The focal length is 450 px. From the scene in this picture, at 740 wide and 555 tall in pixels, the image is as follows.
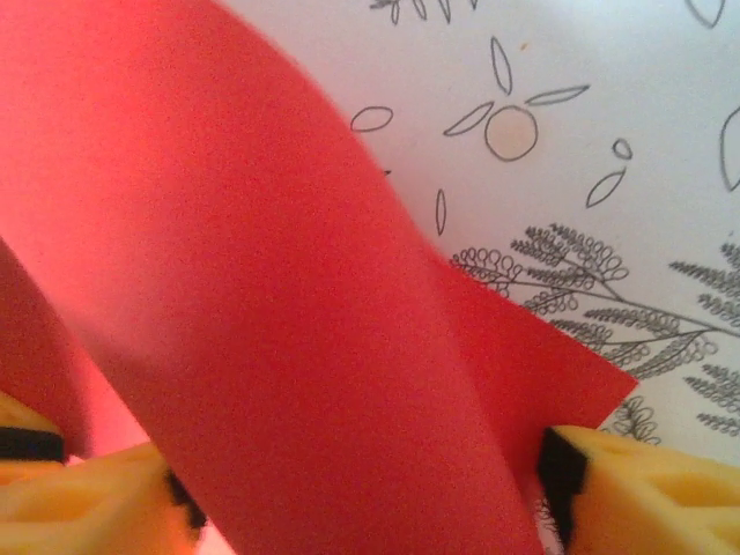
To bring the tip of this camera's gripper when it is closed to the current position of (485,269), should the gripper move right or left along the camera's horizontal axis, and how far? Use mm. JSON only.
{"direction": "right", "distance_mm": 20}

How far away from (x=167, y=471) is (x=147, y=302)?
28 mm

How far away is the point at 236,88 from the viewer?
8.1 centimetres

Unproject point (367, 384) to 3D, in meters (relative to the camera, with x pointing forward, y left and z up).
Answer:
(0.080, 0.001, -0.019)

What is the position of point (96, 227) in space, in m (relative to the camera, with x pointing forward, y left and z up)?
(0.074, 0.046, 0.008)

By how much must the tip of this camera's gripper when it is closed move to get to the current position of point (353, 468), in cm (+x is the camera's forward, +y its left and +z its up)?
(-1.6, 0.5, 0.3)

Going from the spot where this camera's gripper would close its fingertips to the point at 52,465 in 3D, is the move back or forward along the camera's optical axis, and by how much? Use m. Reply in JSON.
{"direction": "forward", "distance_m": 0.029}

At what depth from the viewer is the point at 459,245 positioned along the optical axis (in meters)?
0.09

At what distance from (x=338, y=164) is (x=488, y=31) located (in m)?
0.03

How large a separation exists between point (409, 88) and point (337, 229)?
2.9 cm

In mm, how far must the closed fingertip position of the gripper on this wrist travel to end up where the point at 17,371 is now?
109

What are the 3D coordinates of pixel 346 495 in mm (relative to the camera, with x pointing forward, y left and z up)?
(77, 5, -37)

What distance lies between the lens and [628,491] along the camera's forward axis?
2.56 inches

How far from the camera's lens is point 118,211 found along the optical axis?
0.07 metres

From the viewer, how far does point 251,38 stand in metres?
0.09

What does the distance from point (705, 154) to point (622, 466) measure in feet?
0.17

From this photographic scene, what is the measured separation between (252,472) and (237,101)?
64 mm

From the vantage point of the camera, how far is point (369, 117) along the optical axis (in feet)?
0.28

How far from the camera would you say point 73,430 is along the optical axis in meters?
0.13

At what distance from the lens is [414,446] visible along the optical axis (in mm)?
80

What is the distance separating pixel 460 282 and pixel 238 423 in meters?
0.05

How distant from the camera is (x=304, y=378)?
0.08 metres
